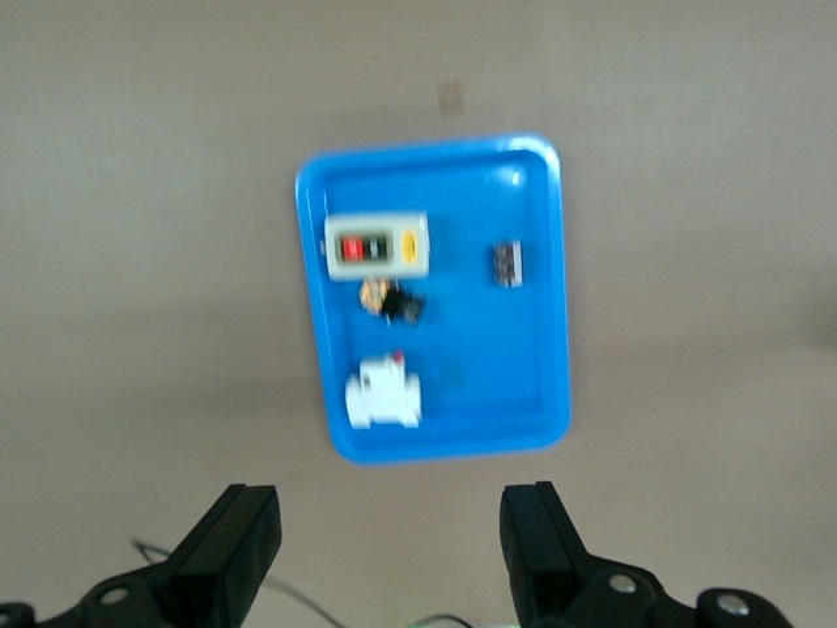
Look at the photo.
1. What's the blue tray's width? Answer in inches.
10.2
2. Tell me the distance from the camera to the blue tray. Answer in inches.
22.1
